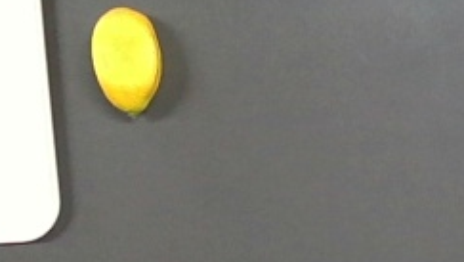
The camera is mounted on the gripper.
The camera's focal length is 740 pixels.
What's the span of the lemon along its longest direction?
Physically, the lemon is about 8.4cm in length.

Planning a pinch grasp: is the lemon narrower than the 10cm finger gap?
Yes.

Give me the depth of the lemon.
In camera coordinates, the lemon has a depth of 58.7cm.

